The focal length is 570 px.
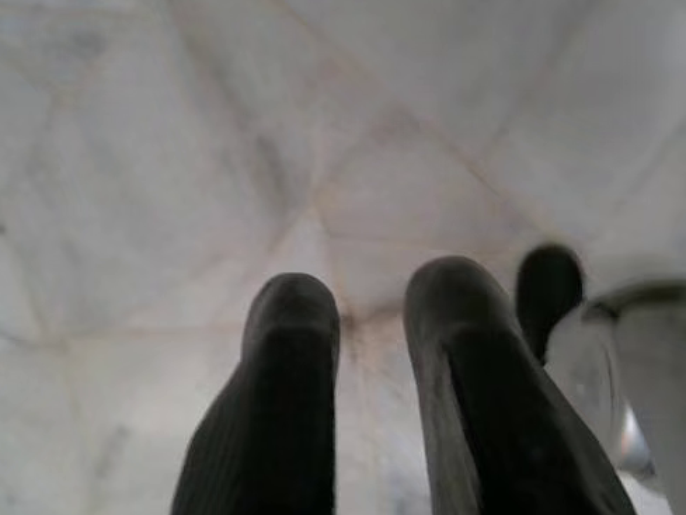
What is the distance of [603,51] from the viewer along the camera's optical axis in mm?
585

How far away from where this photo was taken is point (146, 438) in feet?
2.247

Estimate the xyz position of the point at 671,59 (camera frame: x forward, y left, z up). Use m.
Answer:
(0.580, -0.332, 0.200)

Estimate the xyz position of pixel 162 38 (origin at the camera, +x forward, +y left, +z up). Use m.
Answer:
(0.641, 0.205, 0.247)

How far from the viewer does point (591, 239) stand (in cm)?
60.1

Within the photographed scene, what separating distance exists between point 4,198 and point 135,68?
9.07 inches

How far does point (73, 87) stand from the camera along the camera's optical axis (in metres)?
0.660

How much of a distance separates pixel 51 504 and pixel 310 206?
51.4 centimetres

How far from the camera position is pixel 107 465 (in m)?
0.695

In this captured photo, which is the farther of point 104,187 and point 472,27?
point 104,187

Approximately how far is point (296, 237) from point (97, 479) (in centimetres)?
40.1

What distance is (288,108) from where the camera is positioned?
24.78 inches

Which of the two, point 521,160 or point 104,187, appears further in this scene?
point 104,187

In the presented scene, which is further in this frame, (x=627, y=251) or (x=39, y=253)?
(x=39, y=253)

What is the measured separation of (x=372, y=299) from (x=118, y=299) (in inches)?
12.02

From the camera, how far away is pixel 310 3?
0.615 metres

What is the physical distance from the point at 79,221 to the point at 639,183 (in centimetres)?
63.0

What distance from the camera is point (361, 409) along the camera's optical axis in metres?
0.646

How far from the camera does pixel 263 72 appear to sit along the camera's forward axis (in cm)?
62.9

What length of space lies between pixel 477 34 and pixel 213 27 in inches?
11.30

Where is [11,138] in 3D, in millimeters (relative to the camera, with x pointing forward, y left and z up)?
(676, 399, 143)
